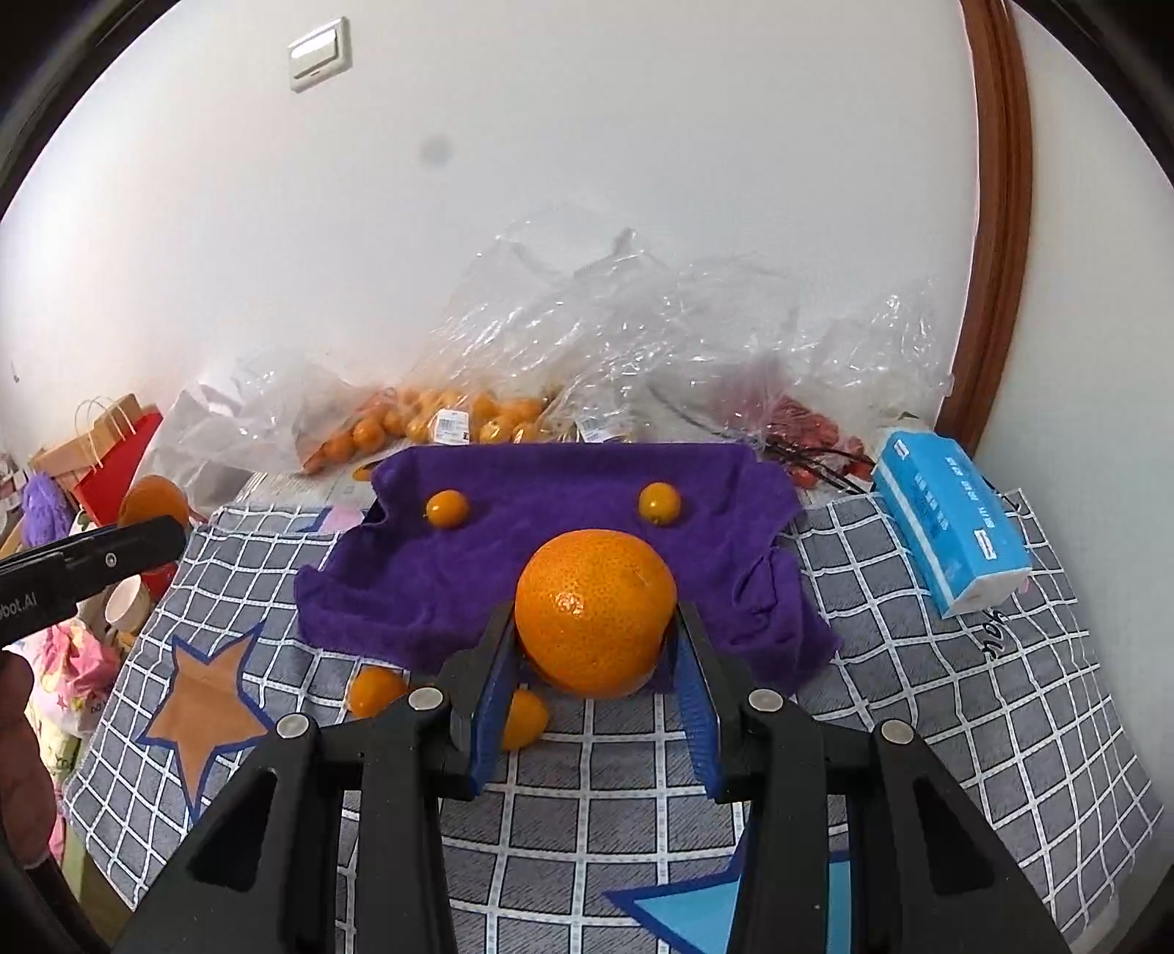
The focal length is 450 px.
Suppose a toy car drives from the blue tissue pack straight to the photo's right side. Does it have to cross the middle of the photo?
no

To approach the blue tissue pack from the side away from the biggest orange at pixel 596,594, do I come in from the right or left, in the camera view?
right

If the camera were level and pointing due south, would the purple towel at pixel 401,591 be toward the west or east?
east

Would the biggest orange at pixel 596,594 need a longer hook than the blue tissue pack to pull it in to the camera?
no

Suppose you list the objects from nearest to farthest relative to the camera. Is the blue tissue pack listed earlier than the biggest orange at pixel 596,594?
no

